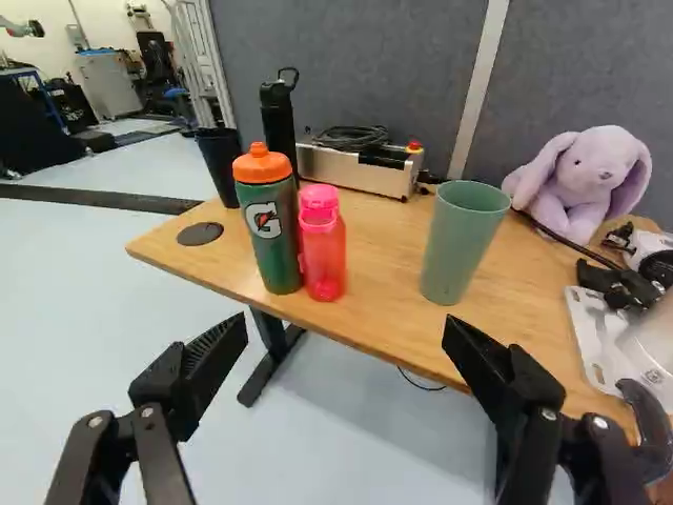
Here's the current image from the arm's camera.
depth reading for the green cup near column 461, row 243: 30 cm
the wooden table near column 388, row 326 depth value: 34 cm
sensor-to-dark cup near column 218, row 162 distance: 49 cm
the black bottle near column 280, row 119 z-depth: 54 cm
the wooden table near column 388, row 326 ↔ the dark cup near column 218, row 162 distance: 45 cm
camera range to the point at column 404, row 192: 61 cm
deeper of the purple plush rabbit near column 583, row 180 and the pink bottle near column 321, row 243: the purple plush rabbit
the point at column 348, row 99 distance to camera: 73 cm
